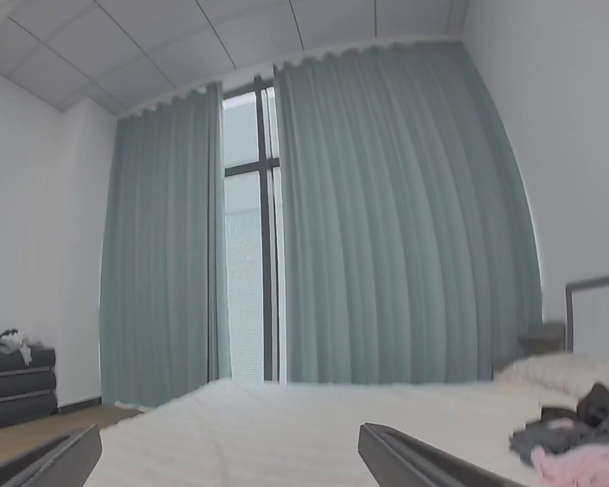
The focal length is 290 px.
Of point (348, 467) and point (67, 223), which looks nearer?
point (348, 467)

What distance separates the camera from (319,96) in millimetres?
2194

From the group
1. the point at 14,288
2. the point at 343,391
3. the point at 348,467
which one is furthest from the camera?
the point at 14,288

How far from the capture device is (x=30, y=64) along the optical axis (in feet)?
5.010

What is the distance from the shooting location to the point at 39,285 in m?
1.658

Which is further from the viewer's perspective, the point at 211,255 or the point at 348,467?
the point at 211,255

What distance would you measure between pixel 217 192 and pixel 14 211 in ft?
5.705

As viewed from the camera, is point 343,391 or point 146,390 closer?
point 343,391

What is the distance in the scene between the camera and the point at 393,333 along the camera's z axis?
5.507 feet

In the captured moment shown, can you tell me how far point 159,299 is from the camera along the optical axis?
1.952 meters

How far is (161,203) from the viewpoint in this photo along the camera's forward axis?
2167 mm

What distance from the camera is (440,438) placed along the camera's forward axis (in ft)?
2.218

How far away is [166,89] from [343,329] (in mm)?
2601

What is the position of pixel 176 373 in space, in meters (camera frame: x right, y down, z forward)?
(-0.905, 0.940, 1.782)

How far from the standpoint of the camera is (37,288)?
1652mm

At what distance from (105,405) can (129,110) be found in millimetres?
2925

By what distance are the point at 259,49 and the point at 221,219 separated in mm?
1479

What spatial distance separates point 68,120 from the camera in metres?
2.108

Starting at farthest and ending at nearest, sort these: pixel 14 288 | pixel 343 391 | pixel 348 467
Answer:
pixel 14 288 > pixel 343 391 > pixel 348 467

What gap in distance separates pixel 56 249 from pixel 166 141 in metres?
1.351

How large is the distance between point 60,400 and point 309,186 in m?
2.470

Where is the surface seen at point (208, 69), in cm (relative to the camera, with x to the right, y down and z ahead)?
(-75.8, -157.5, 228.3)

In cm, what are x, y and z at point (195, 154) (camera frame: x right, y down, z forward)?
(-86.8, -76.5, 223.4)
